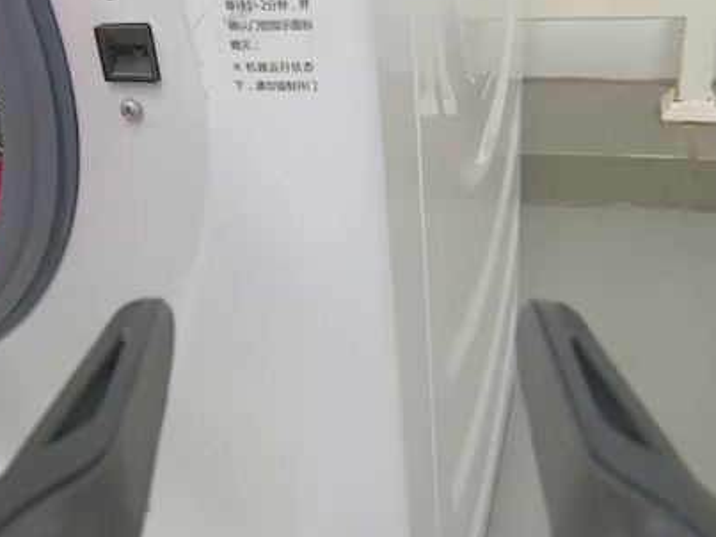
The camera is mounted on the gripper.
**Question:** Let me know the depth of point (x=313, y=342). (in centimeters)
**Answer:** The camera is 32.6 cm from point (x=313, y=342).

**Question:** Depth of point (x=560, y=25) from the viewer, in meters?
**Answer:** Roughly 1.086 m from the viewpoint.

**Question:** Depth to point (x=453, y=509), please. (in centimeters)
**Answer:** Around 46.8 cm.

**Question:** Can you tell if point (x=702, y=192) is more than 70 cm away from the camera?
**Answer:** yes

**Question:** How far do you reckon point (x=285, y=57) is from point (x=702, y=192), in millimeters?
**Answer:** The distance is about 847 mm.

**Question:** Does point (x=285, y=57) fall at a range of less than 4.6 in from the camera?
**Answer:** no

